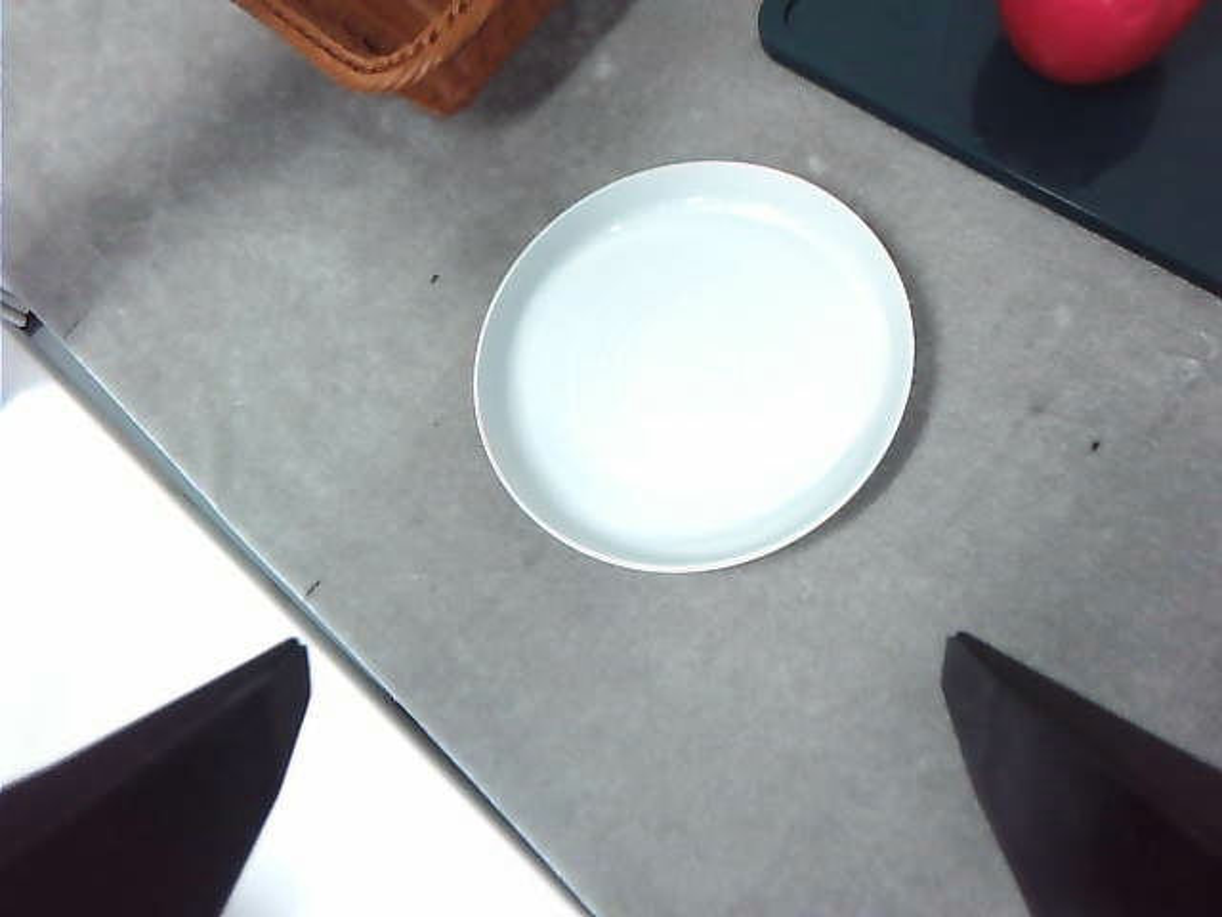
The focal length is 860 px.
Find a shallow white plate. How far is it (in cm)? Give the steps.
Pixel: (694, 362)
Edge pixels: (476, 366), (911, 366)
Apparent size = 911 − 476 = 435 px
Actual size ≈ 18.4 cm
Distance = focal length × actual size / apparent size = 860 × 18.4 / 435 = 36.4 cm
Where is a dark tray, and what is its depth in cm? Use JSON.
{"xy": [1121, 157], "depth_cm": 35.5}
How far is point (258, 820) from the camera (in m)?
0.109
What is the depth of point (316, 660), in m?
0.379
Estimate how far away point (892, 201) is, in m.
0.378
